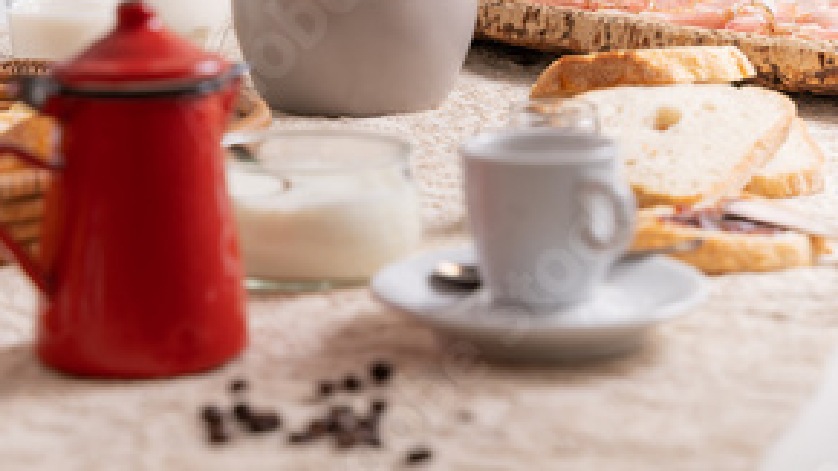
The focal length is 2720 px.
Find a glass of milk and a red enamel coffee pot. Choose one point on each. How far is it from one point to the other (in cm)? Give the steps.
Glass of milk: pixel (322, 206), depth ≈ 117.8 cm
Red enamel coffee pot: pixel (131, 206), depth ≈ 107.1 cm
Offset across the image ≈ 7.3 cm
Depth offset = 117.8 - 107.1 = 10.7 cm
Total distance = sqrt(offset across the image^2 + depth offset^2) = sqrt(7.3^2 + 10.7^2) = 13.0 cm
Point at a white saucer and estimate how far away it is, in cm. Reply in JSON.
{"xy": [544, 330], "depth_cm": 107.5}
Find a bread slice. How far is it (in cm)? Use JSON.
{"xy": [640, 70], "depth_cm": 144.1}
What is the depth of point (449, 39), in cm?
151.2
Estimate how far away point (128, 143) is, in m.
1.07
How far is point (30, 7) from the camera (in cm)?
151.5
